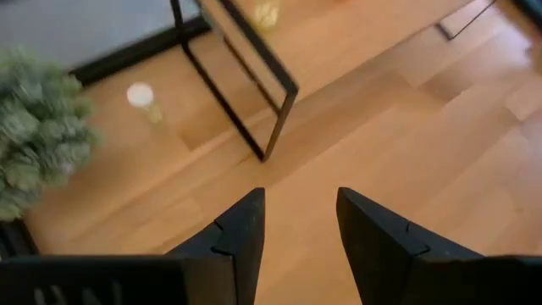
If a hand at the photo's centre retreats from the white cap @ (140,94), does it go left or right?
right
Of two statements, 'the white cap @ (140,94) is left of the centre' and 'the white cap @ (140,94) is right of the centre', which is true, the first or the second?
the first
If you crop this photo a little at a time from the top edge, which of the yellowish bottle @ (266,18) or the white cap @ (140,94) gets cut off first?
the yellowish bottle
